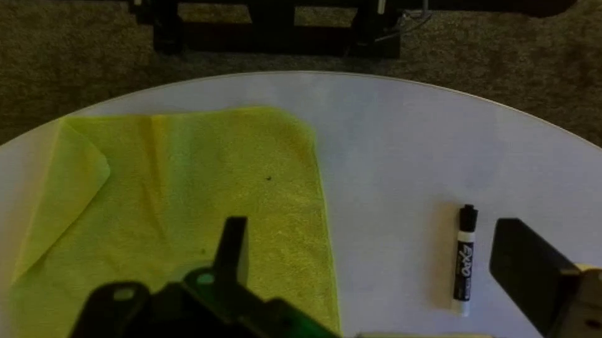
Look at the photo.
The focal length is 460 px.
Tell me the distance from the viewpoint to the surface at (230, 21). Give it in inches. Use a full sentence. The estimated depth of the surface at (230, 21) from the camera is 45.7 in.
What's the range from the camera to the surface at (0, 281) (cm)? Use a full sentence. The z-distance from the camera to the surface at (0, 281) is 50.2 cm.
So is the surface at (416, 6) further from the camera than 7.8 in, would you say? yes
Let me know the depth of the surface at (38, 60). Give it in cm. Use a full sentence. Measured from the camera, the surface at (38, 60) is 118.7 cm away.
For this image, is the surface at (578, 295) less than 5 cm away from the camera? no
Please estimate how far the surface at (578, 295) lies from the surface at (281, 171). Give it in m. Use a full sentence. The 3D distance between the surface at (578, 295) and the surface at (281, 171) comes to 0.394 m.
